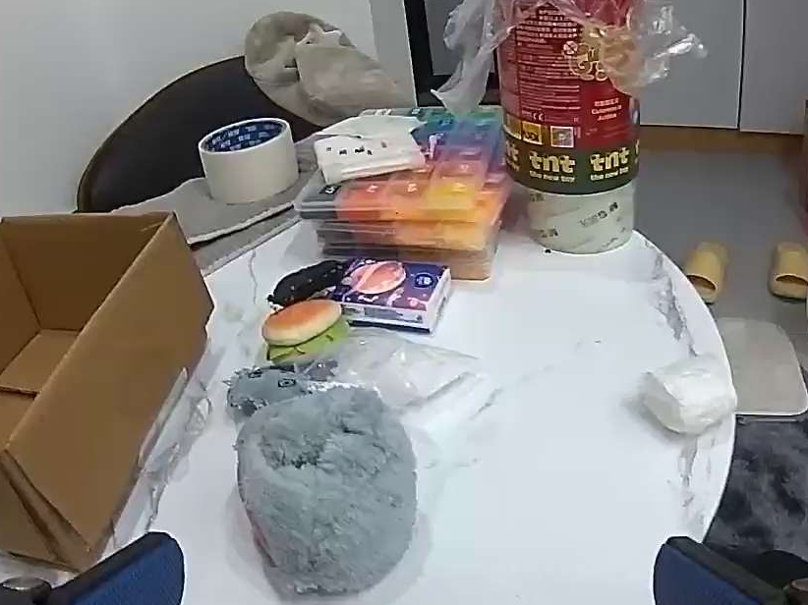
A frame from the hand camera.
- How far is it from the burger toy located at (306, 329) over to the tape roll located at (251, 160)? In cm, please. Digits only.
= 25.0
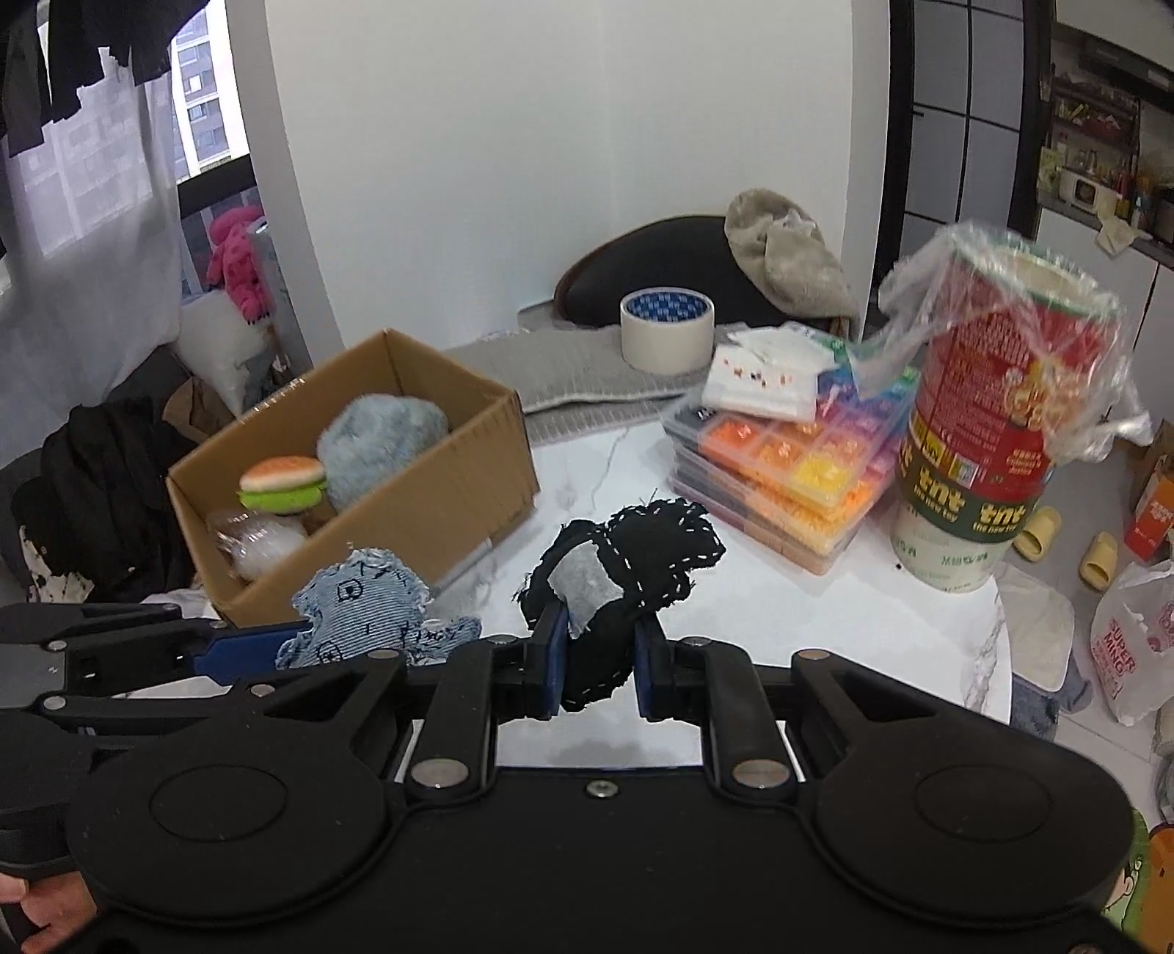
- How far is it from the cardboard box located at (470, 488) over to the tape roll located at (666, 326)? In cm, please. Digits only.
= 23.7
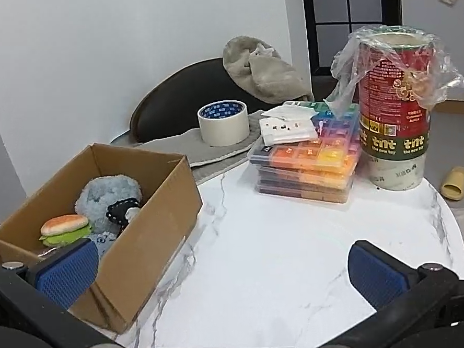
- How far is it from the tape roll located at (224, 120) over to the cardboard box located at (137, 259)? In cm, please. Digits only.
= 32.5
